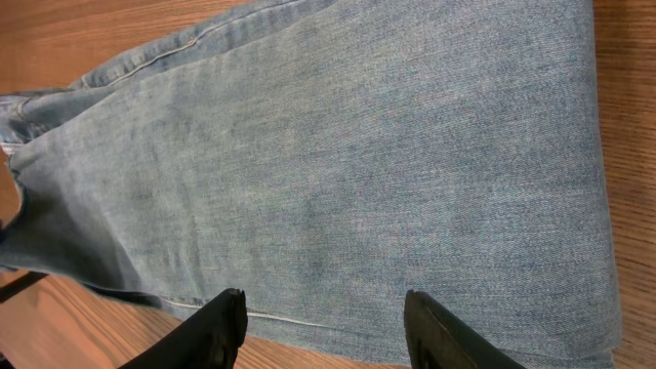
**Work out how far the gripper fingertips are from the denim. (in millimetres)**
118

